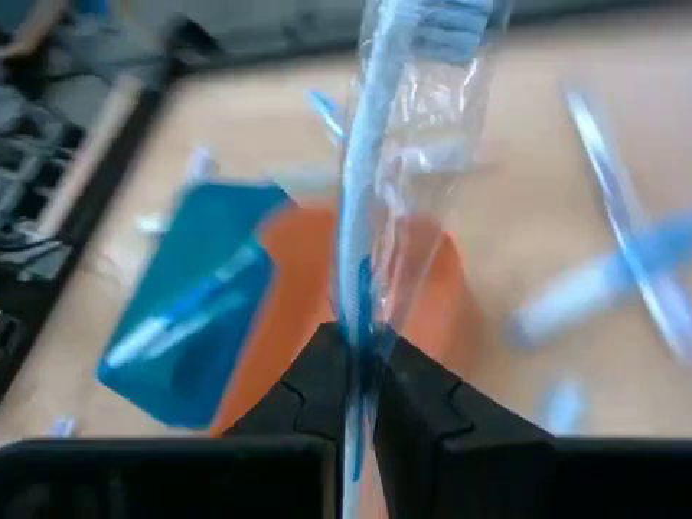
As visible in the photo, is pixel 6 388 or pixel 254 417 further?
pixel 6 388

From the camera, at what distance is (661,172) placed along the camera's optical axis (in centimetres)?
28.6

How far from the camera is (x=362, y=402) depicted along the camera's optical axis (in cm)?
9.4

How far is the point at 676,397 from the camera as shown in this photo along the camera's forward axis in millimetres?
236

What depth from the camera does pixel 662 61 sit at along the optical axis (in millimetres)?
316

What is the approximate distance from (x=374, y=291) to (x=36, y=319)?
2.001 ft

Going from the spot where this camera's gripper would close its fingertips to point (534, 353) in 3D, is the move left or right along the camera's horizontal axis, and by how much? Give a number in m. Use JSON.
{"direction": "right", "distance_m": 0.105}

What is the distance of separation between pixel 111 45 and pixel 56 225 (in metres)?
3.471

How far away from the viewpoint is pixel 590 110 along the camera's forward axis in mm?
316

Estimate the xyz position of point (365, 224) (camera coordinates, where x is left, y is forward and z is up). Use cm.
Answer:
(-0.4, 9.3, 0.7)

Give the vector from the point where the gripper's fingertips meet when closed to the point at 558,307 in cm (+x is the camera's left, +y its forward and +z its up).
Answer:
(-12.0, 16.9, -0.8)

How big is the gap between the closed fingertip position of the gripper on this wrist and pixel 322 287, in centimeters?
23.7

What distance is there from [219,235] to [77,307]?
0.252 meters

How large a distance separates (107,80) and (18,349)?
2.268 metres

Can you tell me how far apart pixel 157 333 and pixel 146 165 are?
32.4 cm

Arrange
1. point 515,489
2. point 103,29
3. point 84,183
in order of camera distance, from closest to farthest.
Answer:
point 515,489, point 84,183, point 103,29

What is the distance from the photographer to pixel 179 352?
1.236 feet

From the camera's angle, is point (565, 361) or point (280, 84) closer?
point (565, 361)

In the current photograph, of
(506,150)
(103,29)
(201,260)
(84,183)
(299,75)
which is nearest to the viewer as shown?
(506,150)

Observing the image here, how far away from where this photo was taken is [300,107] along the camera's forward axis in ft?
1.605

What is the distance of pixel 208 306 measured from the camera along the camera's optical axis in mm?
375

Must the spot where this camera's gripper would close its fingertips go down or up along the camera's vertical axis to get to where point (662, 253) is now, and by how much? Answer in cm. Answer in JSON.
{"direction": "up", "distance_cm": 2.3}

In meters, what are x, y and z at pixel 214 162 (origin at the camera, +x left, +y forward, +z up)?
(0.152, 0.526, 0.112)

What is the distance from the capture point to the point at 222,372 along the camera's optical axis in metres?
0.381

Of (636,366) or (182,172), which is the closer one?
(636,366)

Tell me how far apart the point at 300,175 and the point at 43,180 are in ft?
6.507

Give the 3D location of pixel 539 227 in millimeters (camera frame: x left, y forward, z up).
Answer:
(-121, 306, 20)
